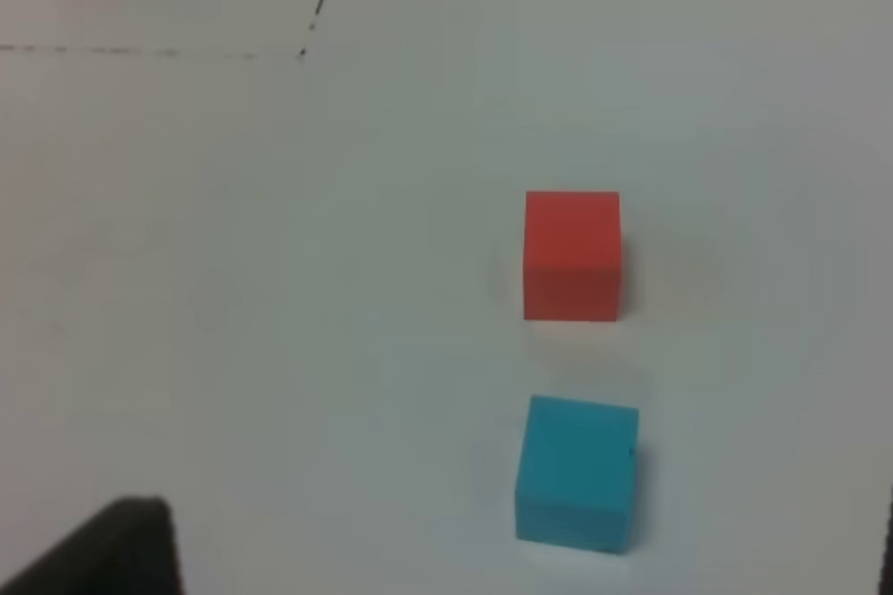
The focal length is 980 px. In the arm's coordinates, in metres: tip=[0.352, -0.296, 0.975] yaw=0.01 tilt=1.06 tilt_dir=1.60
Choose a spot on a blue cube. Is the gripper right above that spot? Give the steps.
Blue cube: at (577, 471)
Where the gripper would land: below the image
Error right in the image ≈ 0.024 m
Error up in the image ≈ 0.110 m
Image right, in the arm's axes = (cos(yaw), sin(yaw)) = (cos(0.01), sin(0.01)) = (1.000, 0.010)
Image up, in the arm's axes = (-sin(yaw), cos(yaw)) = (-0.010, 1.000)
Move = error right * image right + error up * image up = 0.024 * (1.000, 0.010) + 0.110 * (-0.010, 1.000) = (0.023, 0.110) m
Target = tip + move = (0.352, -0.296) + (0.023, 0.110) = (0.375, -0.186) m
Distance to move = sqrt(0.023^2 + 0.110^2) = 0.112 m
Lined up (within 0.02 m)? 0.112 >= 0.02, so no
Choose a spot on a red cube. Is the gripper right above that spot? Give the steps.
Red cube: at (571, 254)
Where the gripper would land: below the image
Error right in the image ≈ 0.027 m
Error up in the image ≈ 0.204 m
Image right, in the arm's axes = (cos(yaw), sin(yaw)) = (cos(0.01), sin(0.01)) = (1.000, 0.010)
Image up, in the arm's axes = (-sin(yaw), cos(yaw)) = (-0.010, 1.000)
Move = error right * image right + error up * image up = 0.027 * (1.000, 0.010) + 0.204 * (-0.010, 1.000) = (0.025, 0.204) m
Target = tip + move = (0.352, -0.296) + (0.025, 0.204) = (0.377, -0.092) m
Distance to move = sqrt(0.025^2 + 0.204^2) = 0.206 m
Lined up (within 0.02 m)? 0.206 >= 0.02, so no
